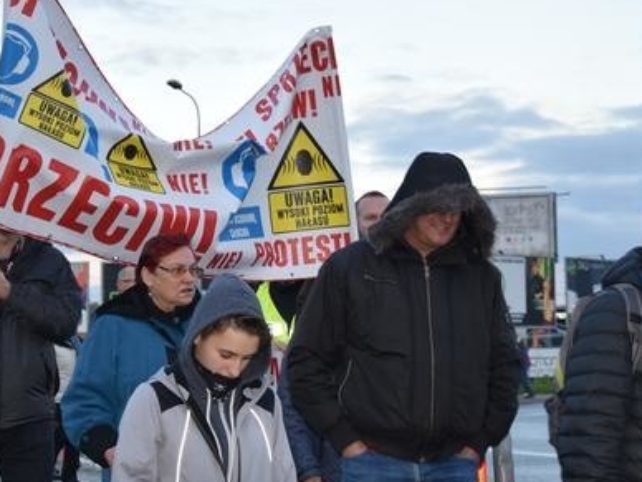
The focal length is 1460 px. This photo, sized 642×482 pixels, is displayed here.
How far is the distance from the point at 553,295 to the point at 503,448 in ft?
202

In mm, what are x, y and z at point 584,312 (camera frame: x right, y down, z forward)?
(803, 217, 4447)

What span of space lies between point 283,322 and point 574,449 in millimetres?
2745

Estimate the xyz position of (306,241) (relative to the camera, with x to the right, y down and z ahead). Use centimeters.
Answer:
(-7, 0, 695)

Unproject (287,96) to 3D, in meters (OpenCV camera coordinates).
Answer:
(-0.17, -0.71, 7.21)

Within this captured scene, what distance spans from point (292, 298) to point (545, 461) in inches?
449

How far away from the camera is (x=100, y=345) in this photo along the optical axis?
210 inches

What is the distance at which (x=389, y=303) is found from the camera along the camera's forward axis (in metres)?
4.90

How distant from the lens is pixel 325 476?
5443 mm

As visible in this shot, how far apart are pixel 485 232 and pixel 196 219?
184 cm

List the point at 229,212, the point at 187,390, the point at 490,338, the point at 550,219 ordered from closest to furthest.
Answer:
the point at 187,390 < the point at 490,338 < the point at 229,212 < the point at 550,219

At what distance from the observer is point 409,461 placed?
16.0 feet

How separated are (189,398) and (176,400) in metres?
0.04

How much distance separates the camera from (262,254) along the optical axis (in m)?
6.92

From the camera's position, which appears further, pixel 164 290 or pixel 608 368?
pixel 164 290

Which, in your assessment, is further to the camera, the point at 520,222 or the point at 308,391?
the point at 520,222

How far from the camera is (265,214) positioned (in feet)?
23.1

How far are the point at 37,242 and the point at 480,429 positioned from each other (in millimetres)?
2313

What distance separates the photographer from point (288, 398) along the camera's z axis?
534 centimetres

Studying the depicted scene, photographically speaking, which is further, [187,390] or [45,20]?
[45,20]

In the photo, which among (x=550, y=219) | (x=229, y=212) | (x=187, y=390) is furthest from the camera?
(x=550, y=219)

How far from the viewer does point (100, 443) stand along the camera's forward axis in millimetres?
5239

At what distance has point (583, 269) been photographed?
2906 inches
